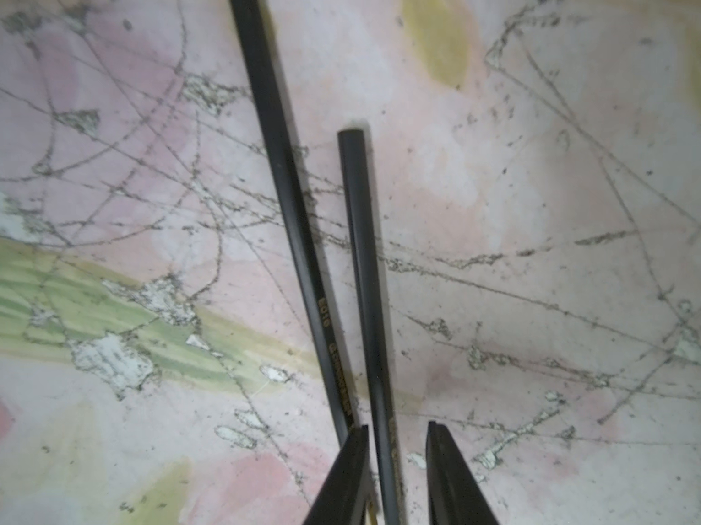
What's the sideways correction so the jaws line up with the black pencil at (369,285)? 9 mm left.
How far does the hand need to go straight ahead to be even with the black pencil at (369,285)? 21 mm.
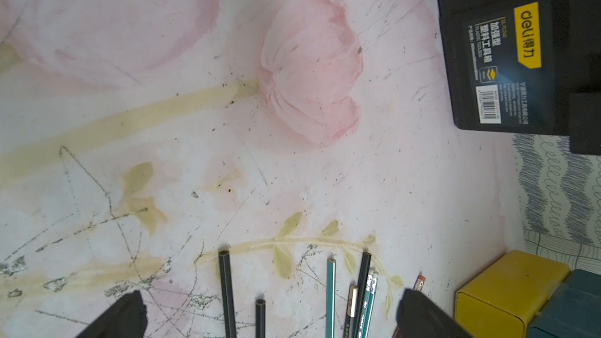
What's the sideways correction so the jaws line up with the black label at (503,63)? 229 mm right.
How far does the hand need to go straight ahead to be even with the pencils at (329,317)? 92 mm.
